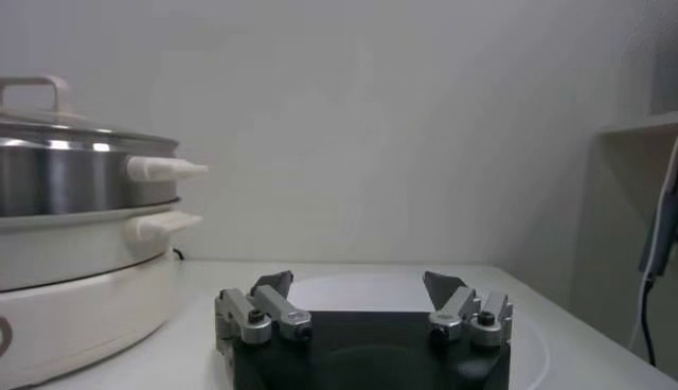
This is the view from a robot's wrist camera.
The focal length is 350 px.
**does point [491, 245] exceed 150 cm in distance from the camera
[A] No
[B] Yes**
A

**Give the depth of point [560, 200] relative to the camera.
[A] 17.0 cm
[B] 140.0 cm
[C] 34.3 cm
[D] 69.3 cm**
D

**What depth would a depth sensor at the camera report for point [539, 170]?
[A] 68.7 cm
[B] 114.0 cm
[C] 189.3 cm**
A

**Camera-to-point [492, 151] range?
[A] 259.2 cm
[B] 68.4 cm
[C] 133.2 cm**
B

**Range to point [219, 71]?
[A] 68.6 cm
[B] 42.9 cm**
A

